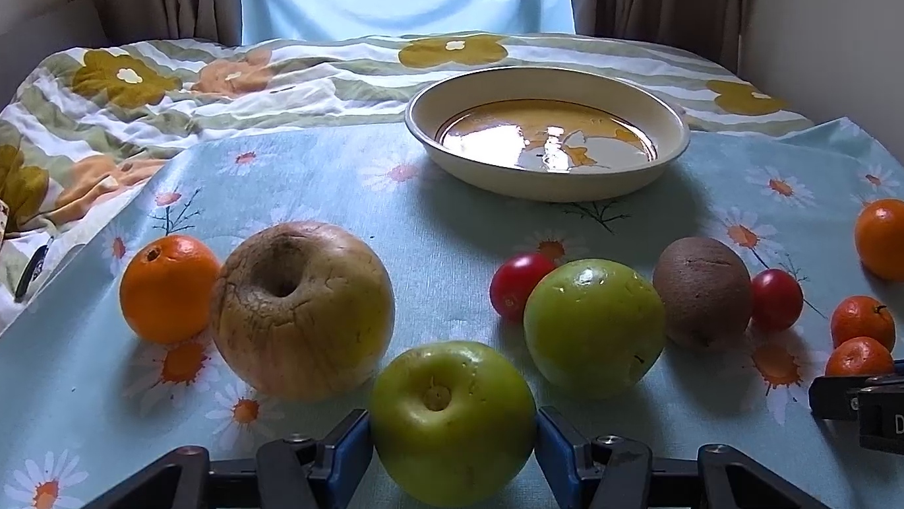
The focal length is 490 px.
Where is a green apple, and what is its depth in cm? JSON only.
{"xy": [453, 414], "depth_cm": 12.8}
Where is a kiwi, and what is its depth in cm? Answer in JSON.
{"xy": [701, 280], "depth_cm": 19.3}
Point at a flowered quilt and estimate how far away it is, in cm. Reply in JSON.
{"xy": [93, 123], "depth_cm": 85.5}
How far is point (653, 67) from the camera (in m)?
1.03
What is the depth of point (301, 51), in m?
1.11
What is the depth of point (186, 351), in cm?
22.0
